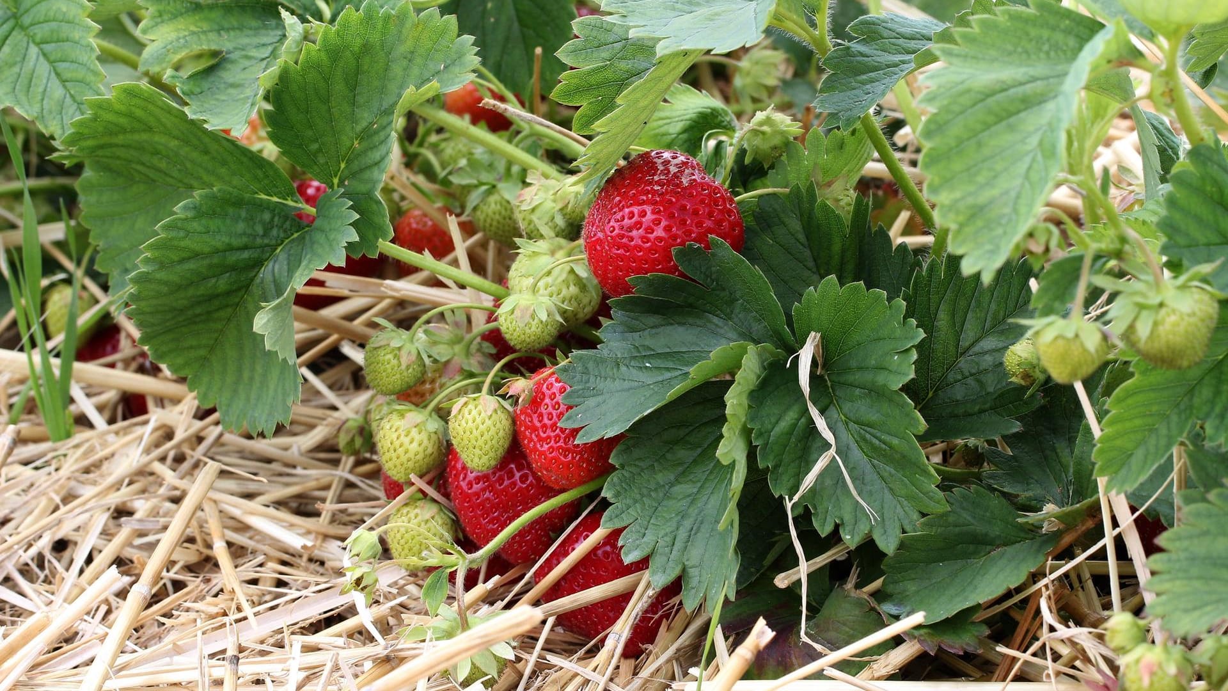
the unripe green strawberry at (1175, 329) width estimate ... 19 mm
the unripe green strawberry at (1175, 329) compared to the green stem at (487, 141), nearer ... the unripe green strawberry
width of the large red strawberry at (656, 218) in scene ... 34 mm
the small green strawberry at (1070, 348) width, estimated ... 16 mm
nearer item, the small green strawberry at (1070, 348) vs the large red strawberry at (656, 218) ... the small green strawberry
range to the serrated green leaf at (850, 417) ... 384 mm
